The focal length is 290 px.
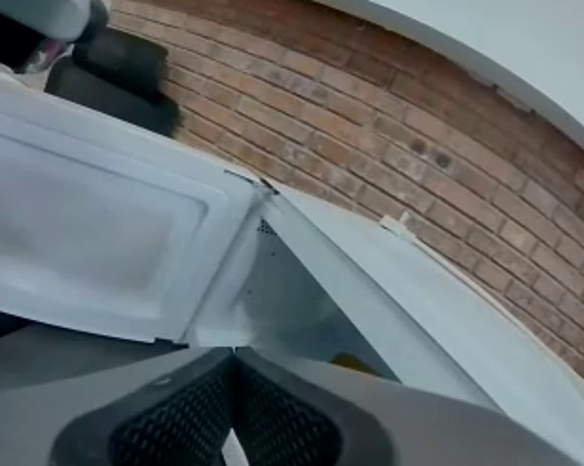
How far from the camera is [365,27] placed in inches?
25.53

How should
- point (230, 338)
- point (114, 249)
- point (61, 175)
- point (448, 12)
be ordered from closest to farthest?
point (61, 175)
point (114, 249)
point (230, 338)
point (448, 12)

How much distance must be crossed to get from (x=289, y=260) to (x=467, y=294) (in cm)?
21.3

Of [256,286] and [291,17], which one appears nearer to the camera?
[256,286]

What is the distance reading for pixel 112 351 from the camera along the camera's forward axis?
283mm

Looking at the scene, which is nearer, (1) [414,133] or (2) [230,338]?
(2) [230,338]

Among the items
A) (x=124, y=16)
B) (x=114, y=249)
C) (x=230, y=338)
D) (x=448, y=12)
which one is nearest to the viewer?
(x=114, y=249)

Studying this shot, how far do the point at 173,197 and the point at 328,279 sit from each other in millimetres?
161

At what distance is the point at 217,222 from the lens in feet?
0.934

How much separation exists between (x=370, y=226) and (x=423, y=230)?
435mm

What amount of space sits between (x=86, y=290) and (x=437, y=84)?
2.724ft

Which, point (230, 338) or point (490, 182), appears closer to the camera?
point (230, 338)

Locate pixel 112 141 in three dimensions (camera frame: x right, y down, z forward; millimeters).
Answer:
(-150, -77, 204)

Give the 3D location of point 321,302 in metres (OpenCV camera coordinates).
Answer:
(0.050, 0.115, 0.476)

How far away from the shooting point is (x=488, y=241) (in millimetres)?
696

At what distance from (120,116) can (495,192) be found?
3.465 ft

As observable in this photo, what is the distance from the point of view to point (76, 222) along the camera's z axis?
0.223m

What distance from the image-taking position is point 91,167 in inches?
8.15

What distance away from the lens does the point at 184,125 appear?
81.1 cm

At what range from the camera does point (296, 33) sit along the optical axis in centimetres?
68.7

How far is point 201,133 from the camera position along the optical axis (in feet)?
2.637

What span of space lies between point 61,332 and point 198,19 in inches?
36.50

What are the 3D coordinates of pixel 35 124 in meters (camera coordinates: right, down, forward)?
(-0.206, -0.088, 0.165)
